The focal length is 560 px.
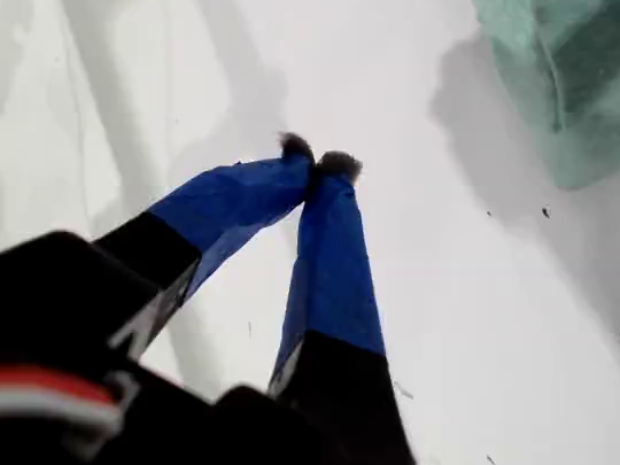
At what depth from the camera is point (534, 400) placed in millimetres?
255

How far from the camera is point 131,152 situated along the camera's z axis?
44.9 cm

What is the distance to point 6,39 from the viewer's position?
571mm

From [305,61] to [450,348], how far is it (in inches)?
6.57

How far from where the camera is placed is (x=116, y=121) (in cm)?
45.4

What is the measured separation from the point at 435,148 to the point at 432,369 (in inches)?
4.46

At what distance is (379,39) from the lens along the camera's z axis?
0.27 meters

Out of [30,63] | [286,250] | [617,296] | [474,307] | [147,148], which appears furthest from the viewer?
[30,63]

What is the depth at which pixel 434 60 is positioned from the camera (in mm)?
248

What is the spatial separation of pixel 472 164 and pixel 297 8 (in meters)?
0.13

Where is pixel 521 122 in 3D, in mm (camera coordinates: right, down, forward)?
(86, -45, 229)

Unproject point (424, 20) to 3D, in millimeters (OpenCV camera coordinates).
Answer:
(50, -93, 246)

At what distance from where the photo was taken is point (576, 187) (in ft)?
0.72

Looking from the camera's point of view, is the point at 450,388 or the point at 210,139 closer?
the point at 450,388

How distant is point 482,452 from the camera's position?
280 mm

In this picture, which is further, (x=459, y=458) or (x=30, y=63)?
(x=30, y=63)

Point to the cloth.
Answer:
[589,52]

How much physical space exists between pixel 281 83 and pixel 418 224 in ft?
0.38
